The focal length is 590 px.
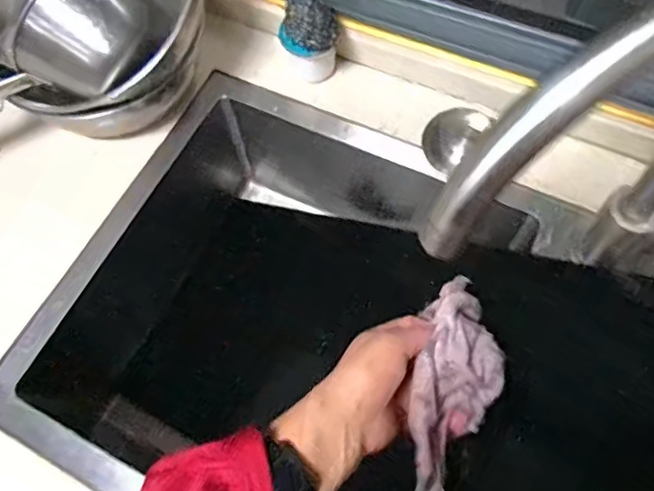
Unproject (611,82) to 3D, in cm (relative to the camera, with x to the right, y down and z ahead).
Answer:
(10.8, -6.2, 22.0)

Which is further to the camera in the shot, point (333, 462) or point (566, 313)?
point (566, 313)

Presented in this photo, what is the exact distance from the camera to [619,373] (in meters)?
0.49

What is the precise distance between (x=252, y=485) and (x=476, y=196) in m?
0.22

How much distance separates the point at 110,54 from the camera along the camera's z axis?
50.2 cm

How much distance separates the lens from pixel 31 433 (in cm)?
51.5

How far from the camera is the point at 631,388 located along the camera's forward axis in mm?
486

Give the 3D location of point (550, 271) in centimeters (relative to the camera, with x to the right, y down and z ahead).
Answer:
(20.4, 2.1, 55.2)

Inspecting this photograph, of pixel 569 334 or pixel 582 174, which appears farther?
pixel 582 174

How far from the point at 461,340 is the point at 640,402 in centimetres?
14.8

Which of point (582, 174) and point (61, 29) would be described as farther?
point (582, 174)

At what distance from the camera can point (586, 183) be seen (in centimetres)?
58.4

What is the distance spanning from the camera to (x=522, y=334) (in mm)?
547

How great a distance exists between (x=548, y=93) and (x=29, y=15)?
43.7 cm

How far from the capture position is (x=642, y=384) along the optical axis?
480 millimetres

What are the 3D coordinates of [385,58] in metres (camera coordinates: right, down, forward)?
(0.064, -0.202, 0.617)

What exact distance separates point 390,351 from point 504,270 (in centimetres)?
19.4

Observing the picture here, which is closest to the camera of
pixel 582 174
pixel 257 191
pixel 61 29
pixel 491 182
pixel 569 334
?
pixel 491 182

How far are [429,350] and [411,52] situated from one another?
1.069 feet

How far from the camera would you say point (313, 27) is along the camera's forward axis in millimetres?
554

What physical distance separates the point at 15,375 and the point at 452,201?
1.462 ft

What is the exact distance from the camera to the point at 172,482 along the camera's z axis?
35.2 centimetres

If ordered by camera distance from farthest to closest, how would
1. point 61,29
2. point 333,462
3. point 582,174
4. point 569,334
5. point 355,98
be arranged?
point 355,98, point 582,174, point 569,334, point 61,29, point 333,462
